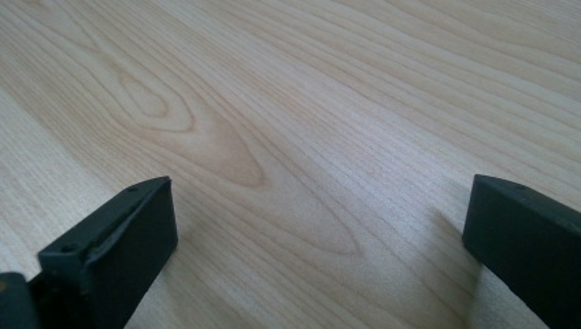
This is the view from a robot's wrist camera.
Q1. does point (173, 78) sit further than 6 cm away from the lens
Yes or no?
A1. yes

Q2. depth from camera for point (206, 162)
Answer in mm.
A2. 108

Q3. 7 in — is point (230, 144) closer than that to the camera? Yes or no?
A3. yes

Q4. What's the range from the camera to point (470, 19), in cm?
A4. 14.1

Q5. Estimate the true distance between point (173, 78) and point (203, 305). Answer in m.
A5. 0.090

